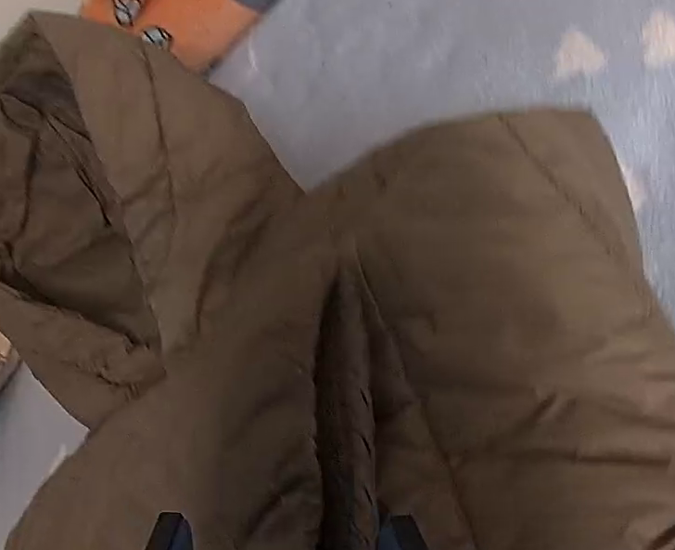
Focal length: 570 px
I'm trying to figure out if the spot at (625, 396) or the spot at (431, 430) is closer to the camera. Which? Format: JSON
{"value": "spot at (625, 396)"}
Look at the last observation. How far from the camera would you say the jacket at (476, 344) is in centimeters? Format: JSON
{"value_cm": 15.0}
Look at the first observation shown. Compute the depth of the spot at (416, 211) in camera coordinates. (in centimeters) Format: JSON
{"value_cm": 18.3}
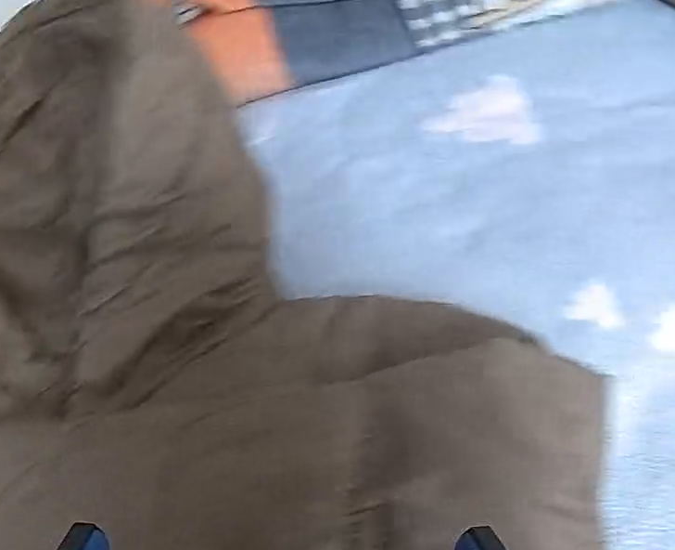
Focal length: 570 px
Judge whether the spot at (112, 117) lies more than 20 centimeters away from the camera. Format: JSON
{"value": true}
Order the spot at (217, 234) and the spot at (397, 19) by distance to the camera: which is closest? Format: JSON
{"value": "spot at (217, 234)"}
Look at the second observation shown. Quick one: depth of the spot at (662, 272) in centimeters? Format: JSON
{"value_cm": 25.9}
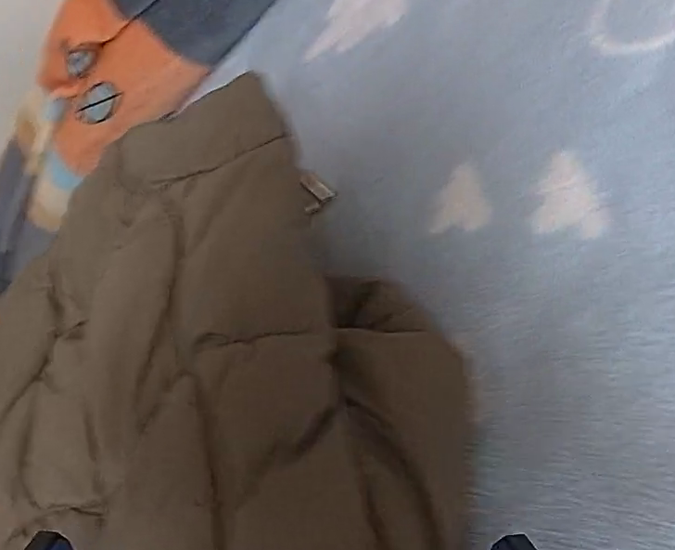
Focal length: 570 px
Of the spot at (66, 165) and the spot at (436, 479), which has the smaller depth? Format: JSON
{"value": "spot at (436, 479)"}
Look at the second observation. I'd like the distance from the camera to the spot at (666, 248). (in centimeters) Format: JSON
{"value_cm": 26.8}
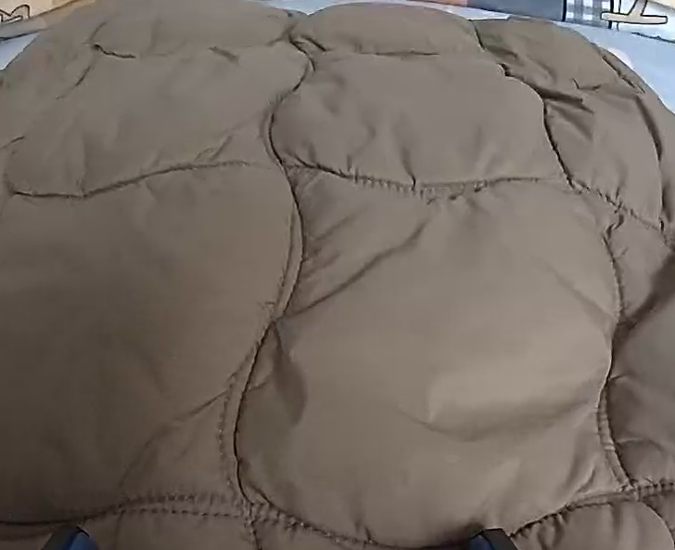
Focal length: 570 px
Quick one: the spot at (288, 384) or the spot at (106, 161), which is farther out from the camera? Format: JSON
{"value": "spot at (106, 161)"}
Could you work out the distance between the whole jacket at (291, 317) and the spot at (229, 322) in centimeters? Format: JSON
{"value_cm": 1.4}
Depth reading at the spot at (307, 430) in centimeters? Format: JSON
{"value_cm": 11.6}
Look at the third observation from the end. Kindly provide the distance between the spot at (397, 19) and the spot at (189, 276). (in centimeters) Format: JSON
{"value_cm": 32.7}
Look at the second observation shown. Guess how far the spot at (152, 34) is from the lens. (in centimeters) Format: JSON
{"value_cm": 28.0}
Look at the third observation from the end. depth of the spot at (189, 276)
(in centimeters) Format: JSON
{"value_cm": 28.5}
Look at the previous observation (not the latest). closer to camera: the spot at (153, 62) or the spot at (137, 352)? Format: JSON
{"value": "spot at (137, 352)"}
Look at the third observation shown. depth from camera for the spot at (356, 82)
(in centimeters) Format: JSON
{"value_cm": 31.0}
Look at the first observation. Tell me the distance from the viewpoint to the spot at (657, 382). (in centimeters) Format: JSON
{"value_cm": 12.2}
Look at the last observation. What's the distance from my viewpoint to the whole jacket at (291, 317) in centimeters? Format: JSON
{"value_cm": 13.1}
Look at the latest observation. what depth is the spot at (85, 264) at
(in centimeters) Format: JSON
{"value_cm": 13.6}
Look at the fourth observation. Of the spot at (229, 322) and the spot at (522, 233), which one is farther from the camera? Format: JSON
{"value": "spot at (522, 233)"}
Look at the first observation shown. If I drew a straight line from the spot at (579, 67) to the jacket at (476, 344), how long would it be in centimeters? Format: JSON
{"value_cm": 15.3}
